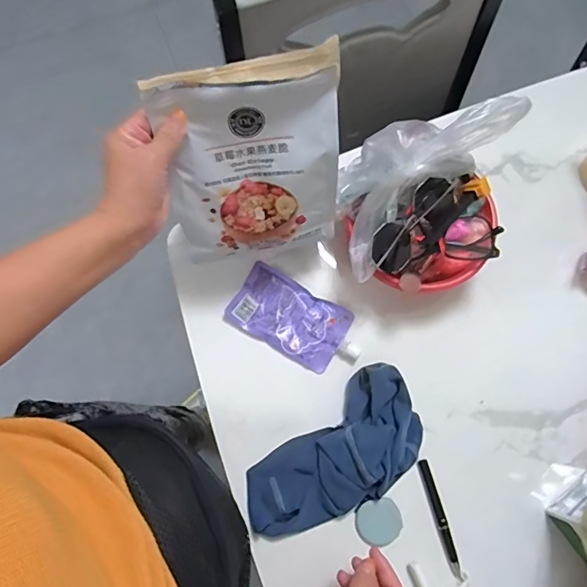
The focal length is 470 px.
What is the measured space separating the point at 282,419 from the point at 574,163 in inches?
21.25

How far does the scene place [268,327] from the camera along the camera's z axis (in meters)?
0.590

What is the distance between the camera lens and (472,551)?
0.546 metres

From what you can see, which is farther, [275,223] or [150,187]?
[275,223]

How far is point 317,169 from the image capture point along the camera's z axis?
0.465m

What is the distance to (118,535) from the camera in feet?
1.018

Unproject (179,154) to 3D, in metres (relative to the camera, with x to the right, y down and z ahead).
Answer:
(-0.105, -0.129, 0.435)

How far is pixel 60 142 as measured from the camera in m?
1.586

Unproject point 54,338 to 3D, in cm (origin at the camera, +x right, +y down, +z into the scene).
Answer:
(-64.2, 12.0, 125.7)

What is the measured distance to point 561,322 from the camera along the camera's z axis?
2.009ft

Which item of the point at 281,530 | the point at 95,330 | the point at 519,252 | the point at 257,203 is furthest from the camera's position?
the point at 95,330

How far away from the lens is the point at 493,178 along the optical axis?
658 millimetres

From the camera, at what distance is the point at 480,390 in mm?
589

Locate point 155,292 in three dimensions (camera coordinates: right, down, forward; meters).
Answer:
(-0.393, -0.003, 1.330)

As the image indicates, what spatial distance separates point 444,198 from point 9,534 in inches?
19.82

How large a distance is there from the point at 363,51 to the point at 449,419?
1.669 ft

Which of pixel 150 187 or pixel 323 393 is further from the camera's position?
pixel 323 393

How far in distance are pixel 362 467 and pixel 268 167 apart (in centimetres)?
34.0

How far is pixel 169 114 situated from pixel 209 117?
35mm

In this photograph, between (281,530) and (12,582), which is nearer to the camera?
(12,582)

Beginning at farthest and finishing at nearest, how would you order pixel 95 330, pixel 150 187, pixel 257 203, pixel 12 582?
pixel 95 330 > pixel 257 203 > pixel 150 187 > pixel 12 582

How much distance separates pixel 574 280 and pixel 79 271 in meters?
0.595

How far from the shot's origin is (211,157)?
44.4 centimetres
